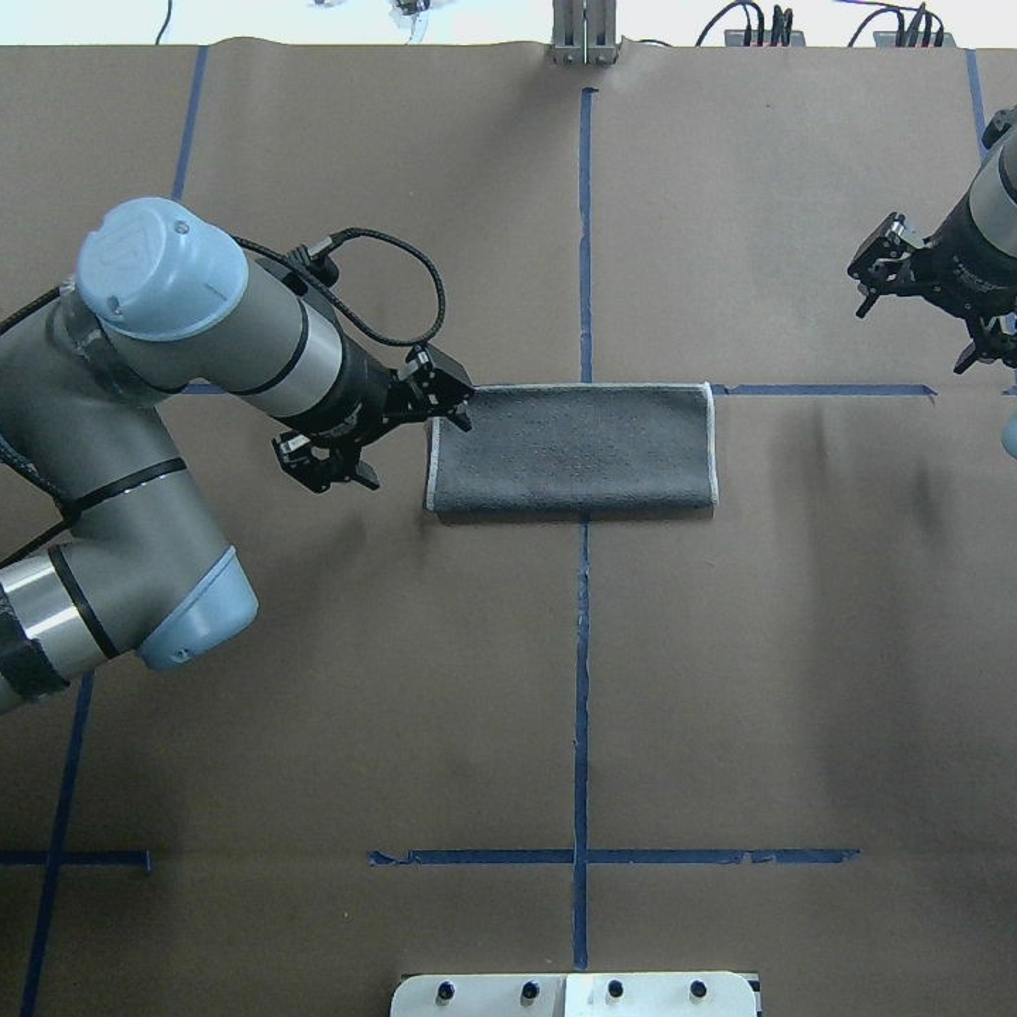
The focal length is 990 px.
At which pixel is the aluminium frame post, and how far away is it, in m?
(584, 31), 0.990 m
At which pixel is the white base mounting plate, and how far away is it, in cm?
(493, 993), 70.6 cm
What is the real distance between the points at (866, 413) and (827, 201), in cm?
23.3
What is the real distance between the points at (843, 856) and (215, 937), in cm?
47.6
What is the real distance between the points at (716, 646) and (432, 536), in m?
0.259
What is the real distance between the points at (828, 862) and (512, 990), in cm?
25.4
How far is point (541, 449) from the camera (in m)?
0.866
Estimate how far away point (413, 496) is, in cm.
86.0
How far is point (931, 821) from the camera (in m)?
0.766
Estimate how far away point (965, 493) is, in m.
0.864
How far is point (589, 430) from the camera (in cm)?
87.4
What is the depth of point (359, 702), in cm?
79.6
